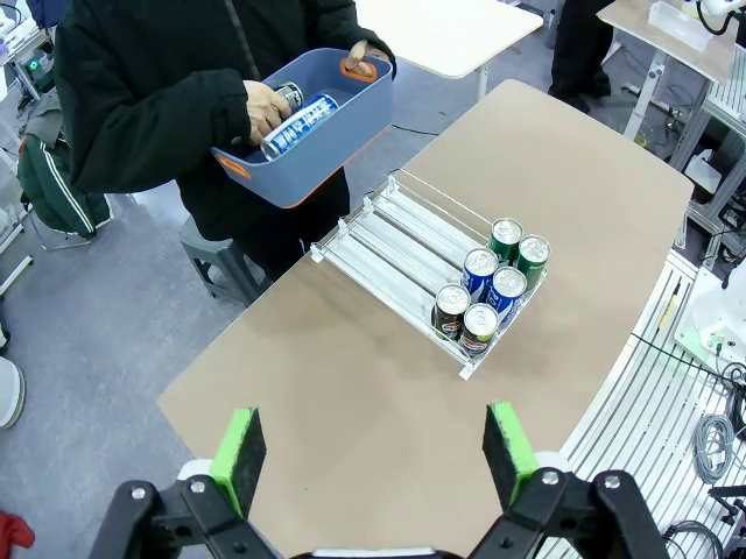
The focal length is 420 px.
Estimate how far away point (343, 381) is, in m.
0.699
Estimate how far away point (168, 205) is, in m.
2.127
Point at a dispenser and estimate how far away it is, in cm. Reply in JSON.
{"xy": [402, 238], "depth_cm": 81.6}
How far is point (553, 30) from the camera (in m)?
2.645
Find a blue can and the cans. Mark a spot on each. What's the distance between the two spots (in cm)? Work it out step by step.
Blue can: at (298, 127), depth ≈ 57.8 cm
Cans: at (497, 288), depth ≈ 59.7 cm
Difference across the image ≈ 37.3 cm
Depth difference = 59.7 − 57.8 = 1.9 cm
Total distance = √(difference across the image² + depth difference²) = √(37.3² + 1.9²) = 37.3 cm
